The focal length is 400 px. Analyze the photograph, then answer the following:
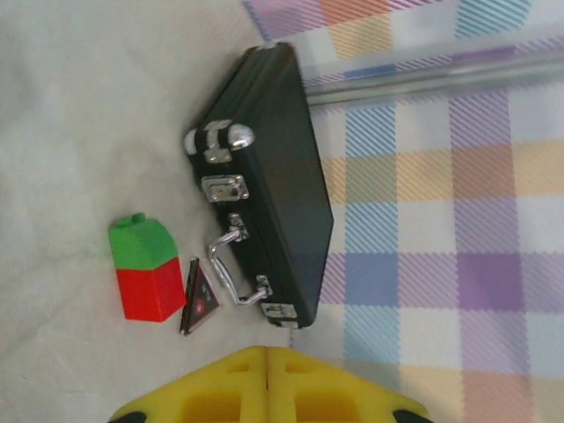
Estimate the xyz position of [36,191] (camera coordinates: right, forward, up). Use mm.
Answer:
(-136, 212, 11)

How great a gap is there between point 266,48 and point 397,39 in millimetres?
264

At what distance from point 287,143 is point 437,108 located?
398mm

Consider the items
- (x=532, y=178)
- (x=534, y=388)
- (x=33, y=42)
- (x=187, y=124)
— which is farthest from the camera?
(x=532, y=178)

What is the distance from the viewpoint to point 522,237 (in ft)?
2.007

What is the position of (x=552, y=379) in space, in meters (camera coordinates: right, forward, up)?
(0.378, 0.560, -0.235)

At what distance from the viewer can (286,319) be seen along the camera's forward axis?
1.622 ft

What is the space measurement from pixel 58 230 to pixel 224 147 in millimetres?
150

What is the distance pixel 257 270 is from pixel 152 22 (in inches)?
10.32

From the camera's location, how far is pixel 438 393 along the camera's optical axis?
1.966 ft

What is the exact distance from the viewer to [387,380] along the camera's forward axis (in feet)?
2.056

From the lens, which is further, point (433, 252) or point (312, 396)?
point (433, 252)

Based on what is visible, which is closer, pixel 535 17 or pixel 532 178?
pixel 535 17

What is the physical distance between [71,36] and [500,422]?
2.254ft

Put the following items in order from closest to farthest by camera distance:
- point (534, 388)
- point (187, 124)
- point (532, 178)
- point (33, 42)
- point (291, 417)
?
point (291, 417)
point (33, 42)
point (187, 124)
point (534, 388)
point (532, 178)

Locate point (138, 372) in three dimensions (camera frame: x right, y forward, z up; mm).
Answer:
(-106, 283, -119)

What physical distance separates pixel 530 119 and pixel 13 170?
0.709 m

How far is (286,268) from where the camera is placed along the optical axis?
16.77 inches

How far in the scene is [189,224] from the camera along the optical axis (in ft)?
1.175

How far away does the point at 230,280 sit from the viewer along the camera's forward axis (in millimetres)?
410

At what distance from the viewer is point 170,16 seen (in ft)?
1.125

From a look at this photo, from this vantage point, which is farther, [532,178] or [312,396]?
[532,178]

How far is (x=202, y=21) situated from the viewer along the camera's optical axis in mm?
396
